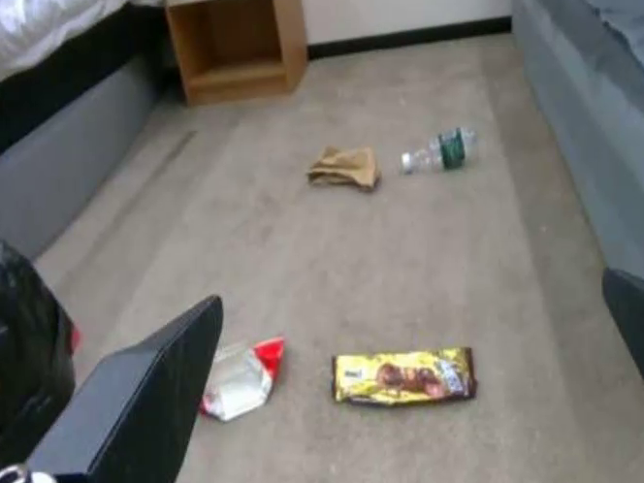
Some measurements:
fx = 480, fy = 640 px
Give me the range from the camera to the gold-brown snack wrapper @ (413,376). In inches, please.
It's 26.9 in away.

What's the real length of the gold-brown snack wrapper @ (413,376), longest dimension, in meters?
About 0.202 m, I think.

